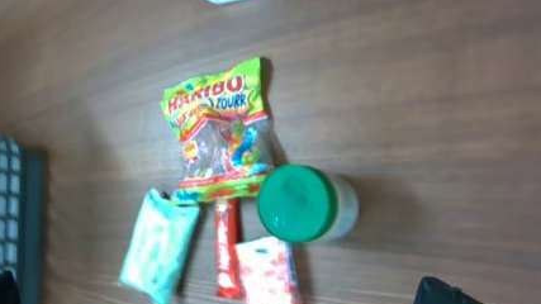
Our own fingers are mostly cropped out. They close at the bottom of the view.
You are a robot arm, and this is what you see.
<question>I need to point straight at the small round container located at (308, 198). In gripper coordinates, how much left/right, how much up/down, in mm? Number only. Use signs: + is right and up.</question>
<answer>(+74, -107)</answer>
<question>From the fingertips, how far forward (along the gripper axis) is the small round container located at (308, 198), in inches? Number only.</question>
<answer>8.4</answer>
